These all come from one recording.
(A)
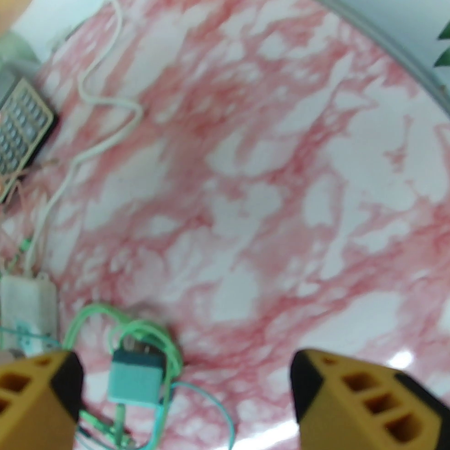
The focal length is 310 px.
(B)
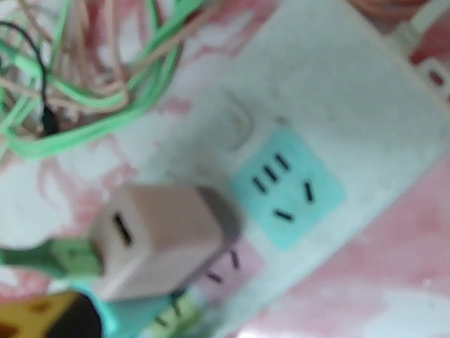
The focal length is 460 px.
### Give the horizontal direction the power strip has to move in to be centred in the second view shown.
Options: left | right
left

